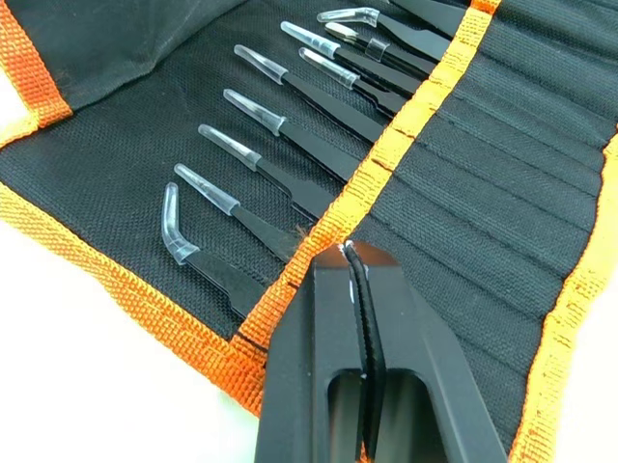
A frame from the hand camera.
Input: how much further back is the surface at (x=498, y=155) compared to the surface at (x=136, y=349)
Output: 2.6 centimeters
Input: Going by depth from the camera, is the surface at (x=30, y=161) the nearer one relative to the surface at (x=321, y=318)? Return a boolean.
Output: false
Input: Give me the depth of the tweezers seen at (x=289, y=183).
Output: 11.6 centimeters
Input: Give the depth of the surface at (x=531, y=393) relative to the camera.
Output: 9.0 centimeters
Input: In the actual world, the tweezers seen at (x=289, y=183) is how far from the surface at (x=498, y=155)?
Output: 7.0 centimeters
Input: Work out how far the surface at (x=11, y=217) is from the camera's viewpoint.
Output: 10.5 centimeters
